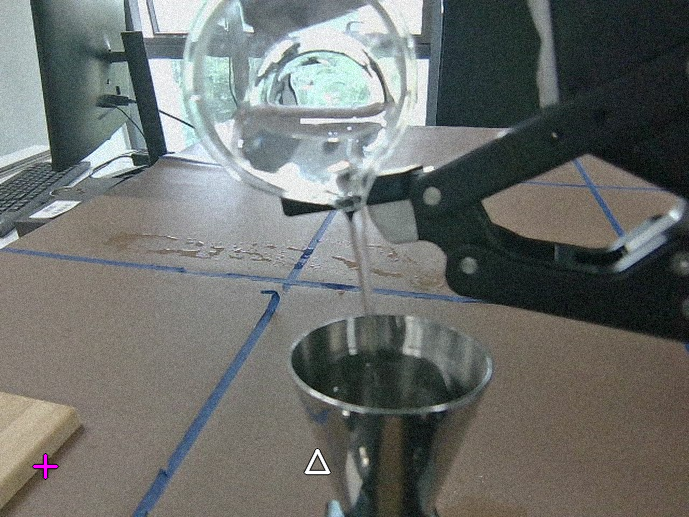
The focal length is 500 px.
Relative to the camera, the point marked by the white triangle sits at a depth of 34.9 centimeters.
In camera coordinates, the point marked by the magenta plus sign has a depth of 34.7 centimeters.
